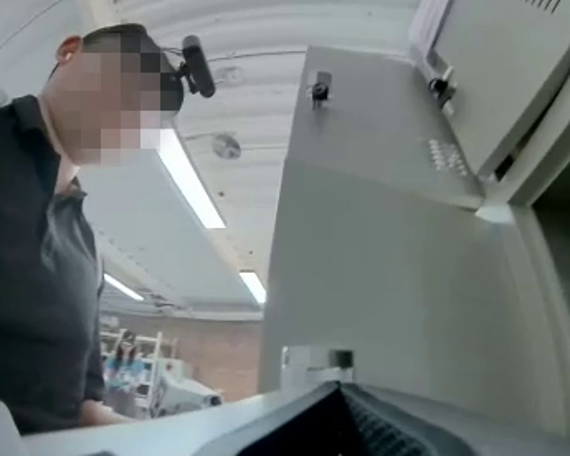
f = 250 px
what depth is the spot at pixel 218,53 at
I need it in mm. 1518
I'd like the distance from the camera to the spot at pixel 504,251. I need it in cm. 19.3
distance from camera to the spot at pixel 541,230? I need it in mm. 176
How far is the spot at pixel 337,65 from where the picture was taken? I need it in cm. 42.7
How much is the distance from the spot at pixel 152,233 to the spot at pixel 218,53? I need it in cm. 254.7
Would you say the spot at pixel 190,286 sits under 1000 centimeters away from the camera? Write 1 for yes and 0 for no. 1
